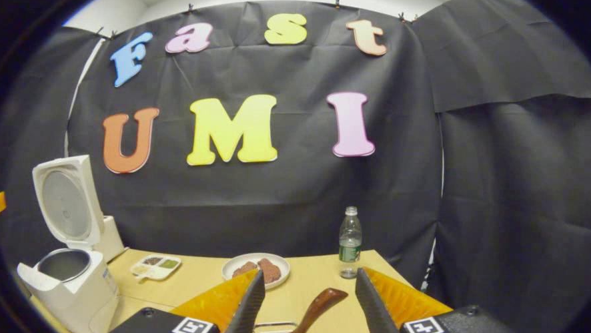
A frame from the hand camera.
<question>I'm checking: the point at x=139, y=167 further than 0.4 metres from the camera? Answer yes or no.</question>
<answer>Yes.</answer>
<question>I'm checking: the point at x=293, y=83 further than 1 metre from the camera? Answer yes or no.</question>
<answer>No.</answer>
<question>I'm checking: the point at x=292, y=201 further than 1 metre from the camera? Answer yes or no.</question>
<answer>No.</answer>
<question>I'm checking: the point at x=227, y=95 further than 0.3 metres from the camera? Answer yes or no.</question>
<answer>Yes.</answer>
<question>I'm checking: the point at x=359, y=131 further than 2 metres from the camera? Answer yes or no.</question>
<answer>No.</answer>
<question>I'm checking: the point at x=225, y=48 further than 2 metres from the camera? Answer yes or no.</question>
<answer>No.</answer>
